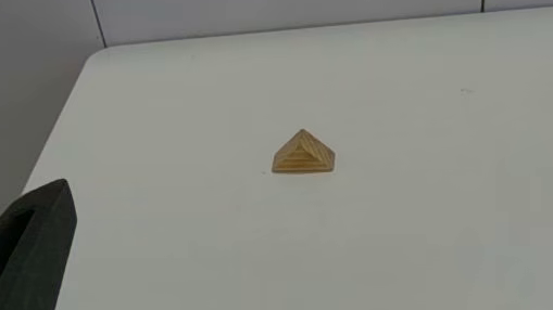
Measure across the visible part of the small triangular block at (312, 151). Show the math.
True size ≈ 4.3 cm
Opposite edges: (277, 151), (332, 151)
Size in the image = 332 - 277 = 55 px
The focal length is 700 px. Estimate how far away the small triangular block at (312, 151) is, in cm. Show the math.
Distance from the camera = focal length * true size / size in the image = 700 * 4.3 / 55 = 54.7 cm
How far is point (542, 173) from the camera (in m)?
0.52
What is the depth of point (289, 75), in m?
0.66
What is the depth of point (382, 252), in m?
0.47
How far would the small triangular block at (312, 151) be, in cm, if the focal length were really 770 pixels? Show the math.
Distance from the camera = focal length * true size / size in the image = 770 * 4.3 / 55 = 60.2 cm
